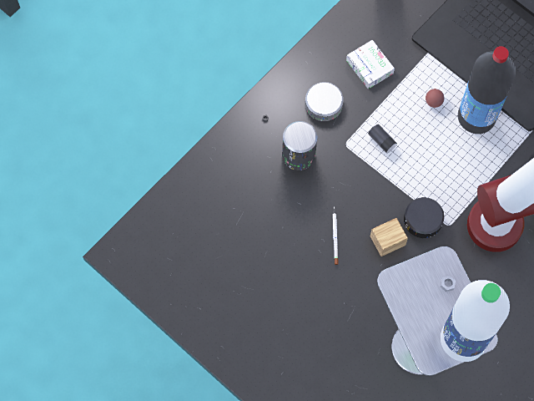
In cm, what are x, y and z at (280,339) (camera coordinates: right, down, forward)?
(2.9, 29.4, 274.1)

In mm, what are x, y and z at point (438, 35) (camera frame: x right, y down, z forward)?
(394, -379, 2983)

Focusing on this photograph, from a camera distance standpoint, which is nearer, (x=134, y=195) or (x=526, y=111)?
(x=526, y=111)

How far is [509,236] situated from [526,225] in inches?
2.65

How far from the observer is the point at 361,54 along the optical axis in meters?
2.947

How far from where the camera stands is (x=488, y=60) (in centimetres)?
266.6

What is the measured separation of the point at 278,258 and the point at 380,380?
342 mm

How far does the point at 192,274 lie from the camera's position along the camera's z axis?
2.790 meters

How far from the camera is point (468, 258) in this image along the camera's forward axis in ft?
9.210

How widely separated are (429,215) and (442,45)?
425 millimetres

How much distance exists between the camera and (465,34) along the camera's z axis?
2.984 meters

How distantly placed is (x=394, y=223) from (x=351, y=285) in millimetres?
161

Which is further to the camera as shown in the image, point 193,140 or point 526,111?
point 193,140

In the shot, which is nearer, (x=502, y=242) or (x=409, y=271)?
(x=409, y=271)

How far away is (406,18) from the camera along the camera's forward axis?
301.2 centimetres

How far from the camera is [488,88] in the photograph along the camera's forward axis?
8.836 ft

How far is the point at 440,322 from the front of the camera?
2449 mm
